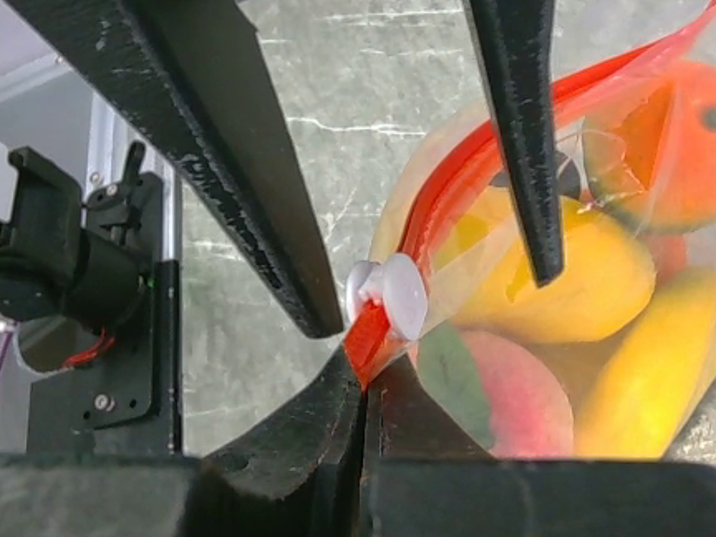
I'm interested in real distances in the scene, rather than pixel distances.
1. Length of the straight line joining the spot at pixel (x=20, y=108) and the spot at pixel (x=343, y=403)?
26.5 in
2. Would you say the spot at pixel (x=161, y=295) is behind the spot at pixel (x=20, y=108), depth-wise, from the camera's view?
nope
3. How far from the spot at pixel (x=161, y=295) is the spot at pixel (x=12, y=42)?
13.9 in
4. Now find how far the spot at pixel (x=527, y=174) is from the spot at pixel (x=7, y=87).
28.0 in
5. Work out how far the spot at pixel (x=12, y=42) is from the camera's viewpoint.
25.8 in
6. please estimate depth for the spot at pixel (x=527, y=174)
3.9 in
